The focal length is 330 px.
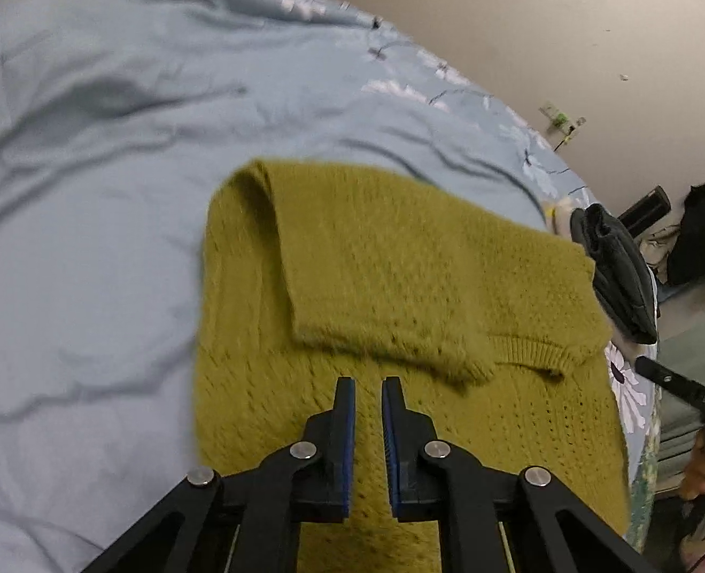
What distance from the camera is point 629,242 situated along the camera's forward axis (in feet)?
1.354

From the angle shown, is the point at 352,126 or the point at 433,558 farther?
the point at 352,126

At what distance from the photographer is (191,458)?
161 millimetres

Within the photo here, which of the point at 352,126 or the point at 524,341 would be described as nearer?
the point at 524,341

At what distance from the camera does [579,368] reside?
0.159 m

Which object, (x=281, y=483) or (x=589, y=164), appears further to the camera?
(x=589, y=164)

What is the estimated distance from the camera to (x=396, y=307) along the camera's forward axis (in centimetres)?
16.2

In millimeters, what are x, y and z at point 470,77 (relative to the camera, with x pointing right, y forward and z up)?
(642, 1500, 1177)

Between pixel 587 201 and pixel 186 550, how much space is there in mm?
959

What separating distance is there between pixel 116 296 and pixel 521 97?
6.391 ft

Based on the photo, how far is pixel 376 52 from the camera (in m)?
0.617

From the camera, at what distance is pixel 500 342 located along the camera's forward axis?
0.160 meters

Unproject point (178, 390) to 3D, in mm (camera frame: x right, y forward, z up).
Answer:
(-109, 179, -63)

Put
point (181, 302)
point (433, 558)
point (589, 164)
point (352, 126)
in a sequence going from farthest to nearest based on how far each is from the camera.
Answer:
1. point (589, 164)
2. point (352, 126)
3. point (181, 302)
4. point (433, 558)

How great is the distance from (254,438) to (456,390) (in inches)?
3.85

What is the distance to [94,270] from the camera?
19.2 cm

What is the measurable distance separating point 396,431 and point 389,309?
3.19 inches

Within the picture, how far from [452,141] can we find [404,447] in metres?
0.358

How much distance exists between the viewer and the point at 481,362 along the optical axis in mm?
149

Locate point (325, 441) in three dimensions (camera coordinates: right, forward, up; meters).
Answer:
(-0.007, 0.082, -0.041)

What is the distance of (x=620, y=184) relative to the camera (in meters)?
1.367

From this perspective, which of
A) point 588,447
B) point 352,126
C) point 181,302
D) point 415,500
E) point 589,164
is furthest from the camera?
point 589,164

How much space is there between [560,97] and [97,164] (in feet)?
6.387
